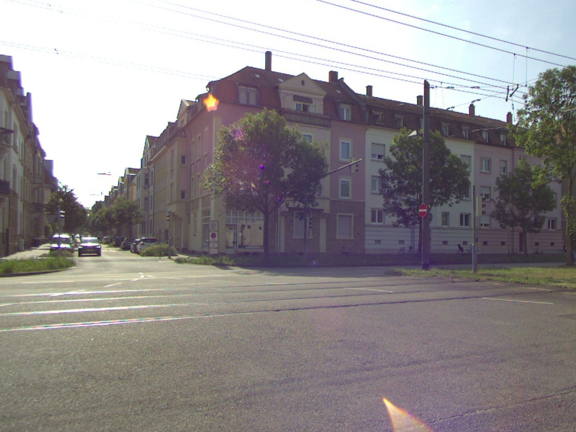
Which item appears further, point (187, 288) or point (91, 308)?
point (187, 288)

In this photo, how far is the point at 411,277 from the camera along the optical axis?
15460 millimetres

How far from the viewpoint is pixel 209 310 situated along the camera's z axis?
8081 millimetres

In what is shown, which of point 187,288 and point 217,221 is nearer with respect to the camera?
point 187,288

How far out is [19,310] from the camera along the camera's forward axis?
8016 mm

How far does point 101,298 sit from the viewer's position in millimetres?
9795

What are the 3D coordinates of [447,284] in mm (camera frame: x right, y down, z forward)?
(4635, 1922, 12837)

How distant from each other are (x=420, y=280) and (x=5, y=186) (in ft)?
98.8

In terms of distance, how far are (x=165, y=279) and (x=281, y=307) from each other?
7.64m

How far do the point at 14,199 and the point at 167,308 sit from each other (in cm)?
3804

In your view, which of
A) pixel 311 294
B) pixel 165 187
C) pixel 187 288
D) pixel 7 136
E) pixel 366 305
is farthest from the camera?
pixel 165 187

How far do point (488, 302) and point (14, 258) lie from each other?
76.9 feet

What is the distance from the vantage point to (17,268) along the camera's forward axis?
21.9m

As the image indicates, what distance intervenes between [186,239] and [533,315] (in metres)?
38.8

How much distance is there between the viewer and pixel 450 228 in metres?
48.4

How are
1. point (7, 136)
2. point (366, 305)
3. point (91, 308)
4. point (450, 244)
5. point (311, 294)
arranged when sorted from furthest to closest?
point (450, 244)
point (7, 136)
point (311, 294)
point (366, 305)
point (91, 308)

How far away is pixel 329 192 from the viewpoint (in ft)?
138

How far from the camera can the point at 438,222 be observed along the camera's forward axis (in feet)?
156

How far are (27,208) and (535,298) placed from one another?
57250 millimetres

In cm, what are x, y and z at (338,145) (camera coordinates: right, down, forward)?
(488, -640, 4259)

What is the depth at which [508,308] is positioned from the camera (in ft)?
28.8

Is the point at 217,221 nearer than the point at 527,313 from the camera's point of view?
No

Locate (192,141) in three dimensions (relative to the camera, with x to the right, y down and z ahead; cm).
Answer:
(-914, -687, 4353)
